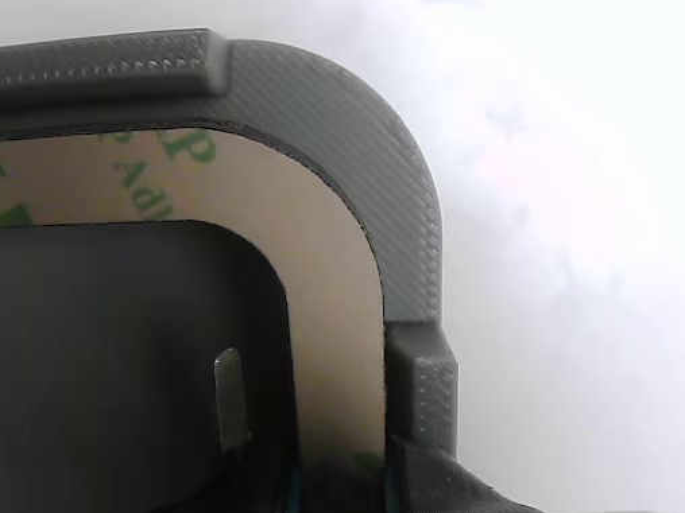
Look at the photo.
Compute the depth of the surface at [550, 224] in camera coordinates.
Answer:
19.8 centimetres
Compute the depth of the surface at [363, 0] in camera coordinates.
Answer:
19.1 centimetres
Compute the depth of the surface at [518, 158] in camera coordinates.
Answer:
19.6 centimetres
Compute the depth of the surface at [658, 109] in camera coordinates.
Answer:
19.4 centimetres
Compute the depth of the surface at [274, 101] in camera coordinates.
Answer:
13.8 centimetres
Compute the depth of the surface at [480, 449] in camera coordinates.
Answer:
20.6 centimetres
